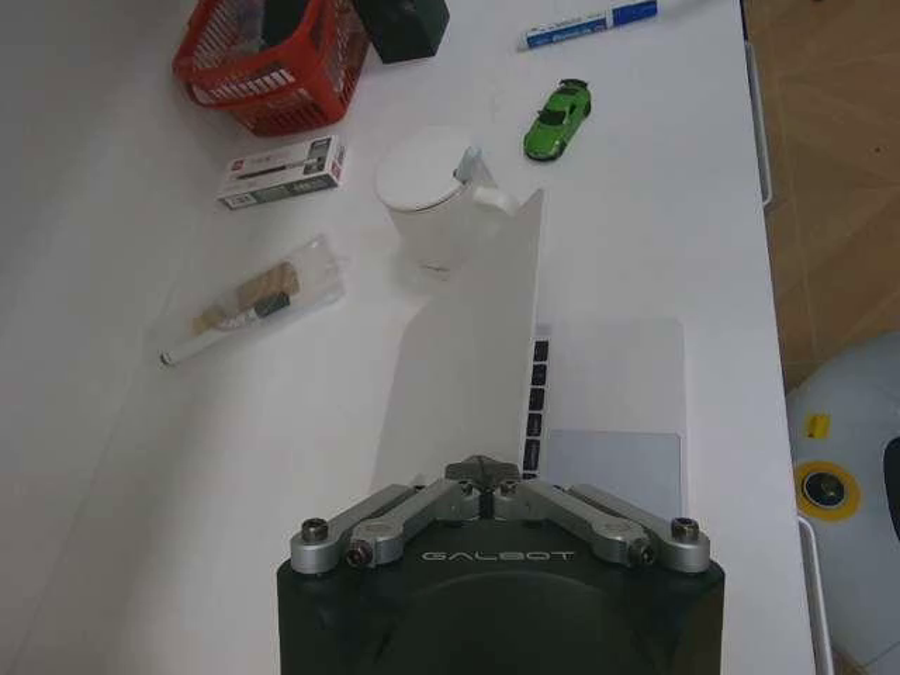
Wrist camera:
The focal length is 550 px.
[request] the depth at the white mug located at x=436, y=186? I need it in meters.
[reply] 0.399 meters
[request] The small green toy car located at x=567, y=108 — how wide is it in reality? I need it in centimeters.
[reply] 3.6 centimeters
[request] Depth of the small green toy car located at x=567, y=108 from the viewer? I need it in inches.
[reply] 19.2 inches
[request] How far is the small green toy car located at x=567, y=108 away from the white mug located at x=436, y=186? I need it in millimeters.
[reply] 172 millimeters
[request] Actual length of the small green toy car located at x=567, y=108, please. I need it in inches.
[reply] 3.4 inches
